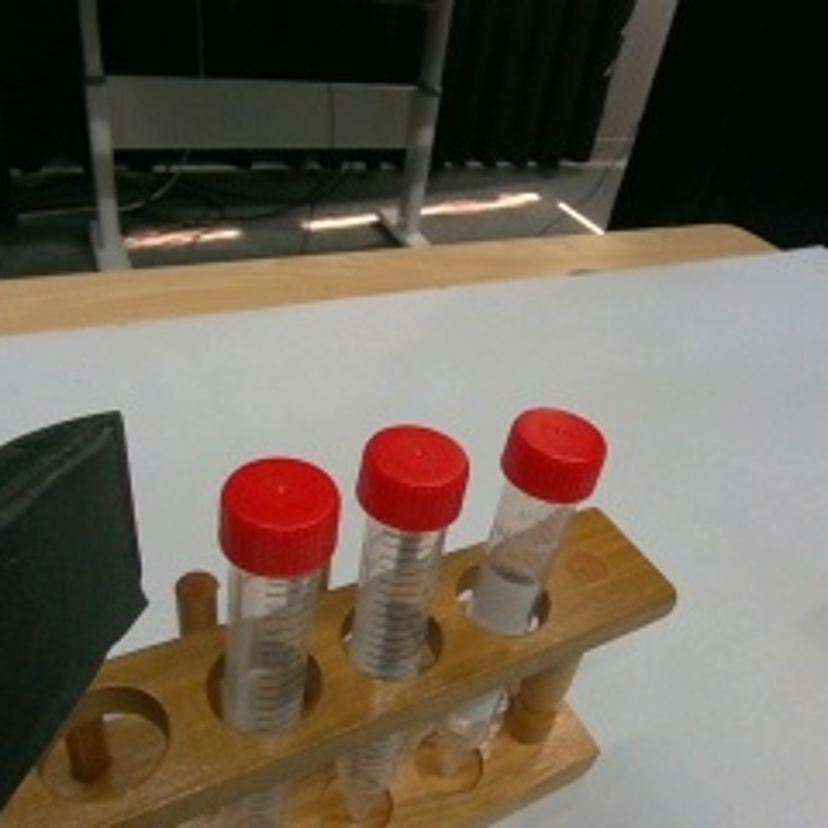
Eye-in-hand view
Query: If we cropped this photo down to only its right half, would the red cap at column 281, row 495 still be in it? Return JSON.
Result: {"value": "no"}
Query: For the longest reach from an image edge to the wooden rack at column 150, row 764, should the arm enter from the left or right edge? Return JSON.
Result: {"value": "right"}
